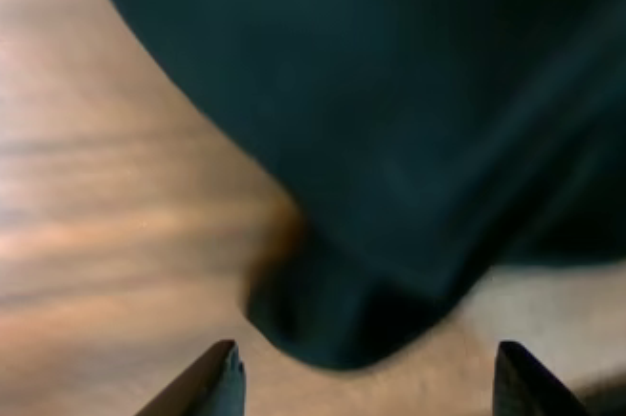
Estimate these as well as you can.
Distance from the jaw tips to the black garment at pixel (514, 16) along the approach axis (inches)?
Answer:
Approximately 2.3 in.
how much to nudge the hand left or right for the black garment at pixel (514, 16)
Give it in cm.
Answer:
Right by 3.0 cm.
